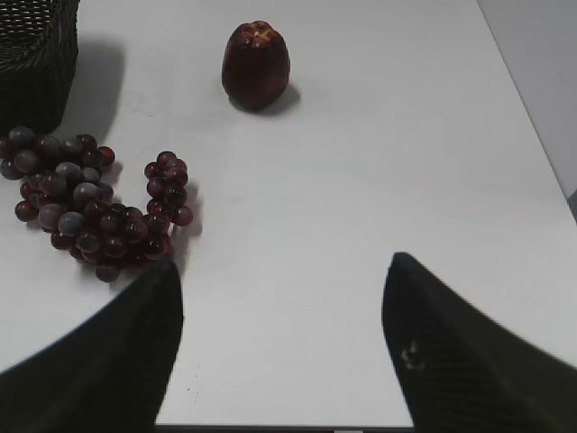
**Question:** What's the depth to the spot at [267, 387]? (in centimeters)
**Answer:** 32.8 centimeters

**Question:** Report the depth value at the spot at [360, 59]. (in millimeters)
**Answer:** 565 millimeters

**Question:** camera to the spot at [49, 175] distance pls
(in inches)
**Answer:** 15.0 inches

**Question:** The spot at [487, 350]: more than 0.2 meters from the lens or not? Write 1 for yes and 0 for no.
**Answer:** 0

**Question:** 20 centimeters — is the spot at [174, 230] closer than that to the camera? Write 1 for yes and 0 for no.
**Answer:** 0

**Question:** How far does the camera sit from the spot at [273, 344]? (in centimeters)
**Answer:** 34.7 centimeters

